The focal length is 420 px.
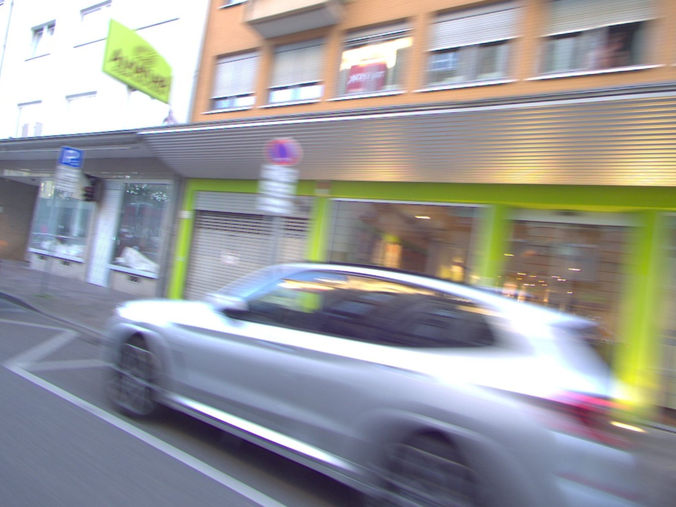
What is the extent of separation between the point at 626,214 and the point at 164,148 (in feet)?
30.9

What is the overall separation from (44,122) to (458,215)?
15890 millimetres

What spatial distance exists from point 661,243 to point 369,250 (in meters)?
5.55

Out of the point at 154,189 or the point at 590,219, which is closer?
the point at 590,219

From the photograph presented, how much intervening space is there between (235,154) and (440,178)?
4.33m

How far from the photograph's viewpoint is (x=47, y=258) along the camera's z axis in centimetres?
1466

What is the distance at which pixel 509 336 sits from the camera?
258 centimetres

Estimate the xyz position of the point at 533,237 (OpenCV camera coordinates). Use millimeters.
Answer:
(5036, -383, 10725)

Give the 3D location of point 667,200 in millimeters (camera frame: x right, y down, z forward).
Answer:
(4659, -726, 5914)

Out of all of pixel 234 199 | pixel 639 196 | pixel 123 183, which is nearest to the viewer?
pixel 639 196

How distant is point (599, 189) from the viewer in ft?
20.8

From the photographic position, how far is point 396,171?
24.8 feet

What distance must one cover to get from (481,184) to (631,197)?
2178mm

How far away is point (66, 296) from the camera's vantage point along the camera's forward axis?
1004cm

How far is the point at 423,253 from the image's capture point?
13.4 m

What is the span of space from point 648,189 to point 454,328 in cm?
515

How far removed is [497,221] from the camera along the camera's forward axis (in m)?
7.07

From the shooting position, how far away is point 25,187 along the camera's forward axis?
18349 millimetres

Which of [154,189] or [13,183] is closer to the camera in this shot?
[154,189]

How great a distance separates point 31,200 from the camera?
18.6 metres

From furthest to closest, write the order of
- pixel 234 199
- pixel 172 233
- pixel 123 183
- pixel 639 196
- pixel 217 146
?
pixel 123 183 > pixel 172 233 > pixel 234 199 > pixel 217 146 > pixel 639 196

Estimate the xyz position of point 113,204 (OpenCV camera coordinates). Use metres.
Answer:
(-6.89, -1.46, 12.87)
